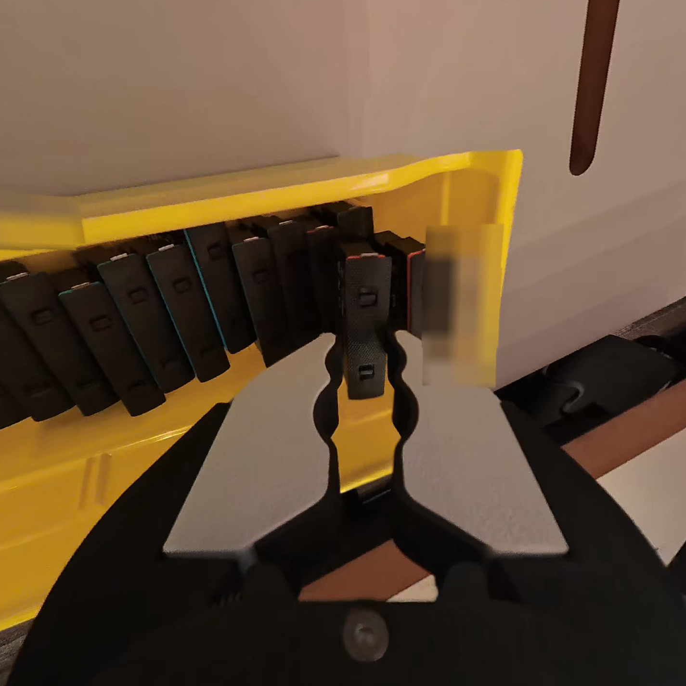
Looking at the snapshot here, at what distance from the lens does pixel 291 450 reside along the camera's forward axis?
81 mm

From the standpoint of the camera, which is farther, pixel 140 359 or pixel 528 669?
pixel 140 359

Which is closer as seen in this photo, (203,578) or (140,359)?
(203,578)

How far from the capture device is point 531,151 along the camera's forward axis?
0.214m

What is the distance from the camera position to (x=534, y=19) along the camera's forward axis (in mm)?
181

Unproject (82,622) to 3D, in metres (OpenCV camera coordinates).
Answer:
(-0.036, 0.039, 0.055)

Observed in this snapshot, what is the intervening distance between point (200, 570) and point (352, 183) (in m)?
0.080

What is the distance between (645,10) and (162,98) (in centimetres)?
23.7

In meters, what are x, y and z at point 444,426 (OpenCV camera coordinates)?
(0.023, 0.019, 0.085)

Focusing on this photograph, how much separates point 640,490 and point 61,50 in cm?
42.1

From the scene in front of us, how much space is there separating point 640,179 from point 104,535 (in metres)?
0.333

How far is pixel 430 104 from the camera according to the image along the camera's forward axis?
18.5cm

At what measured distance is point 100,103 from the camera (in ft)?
0.485

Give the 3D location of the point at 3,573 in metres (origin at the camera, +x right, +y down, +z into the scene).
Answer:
(-0.106, 0.072, 0.125)

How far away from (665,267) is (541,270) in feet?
0.457

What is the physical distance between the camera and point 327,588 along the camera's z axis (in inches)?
9.20

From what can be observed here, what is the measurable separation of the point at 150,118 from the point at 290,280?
0.078 metres

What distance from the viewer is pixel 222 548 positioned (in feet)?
0.207

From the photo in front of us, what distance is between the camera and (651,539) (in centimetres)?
39.0

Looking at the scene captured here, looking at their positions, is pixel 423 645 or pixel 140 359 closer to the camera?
pixel 423 645

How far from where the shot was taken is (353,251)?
0.126 meters
